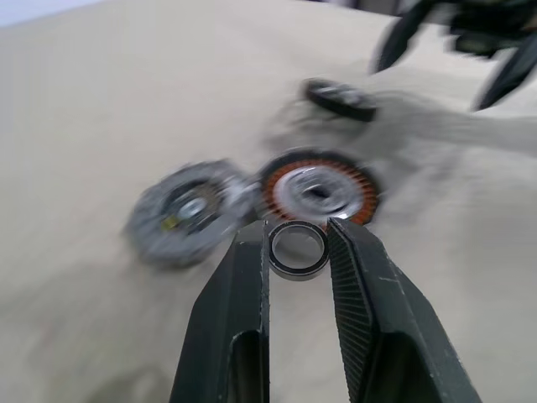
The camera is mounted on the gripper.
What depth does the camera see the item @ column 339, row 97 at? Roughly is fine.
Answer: 320 millimetres
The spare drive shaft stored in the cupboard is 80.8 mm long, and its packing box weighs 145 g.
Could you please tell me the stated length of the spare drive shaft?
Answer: The spare drive shaft is stated to be 80.8 mm long.
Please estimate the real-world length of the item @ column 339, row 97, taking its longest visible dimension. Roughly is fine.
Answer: 75 millimetres
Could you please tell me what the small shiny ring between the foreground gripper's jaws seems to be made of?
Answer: Shiny metal
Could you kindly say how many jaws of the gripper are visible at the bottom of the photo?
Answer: Two jaws
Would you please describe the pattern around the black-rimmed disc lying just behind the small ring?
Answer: It has a band of evenly spaced orange-copper segments running around it.
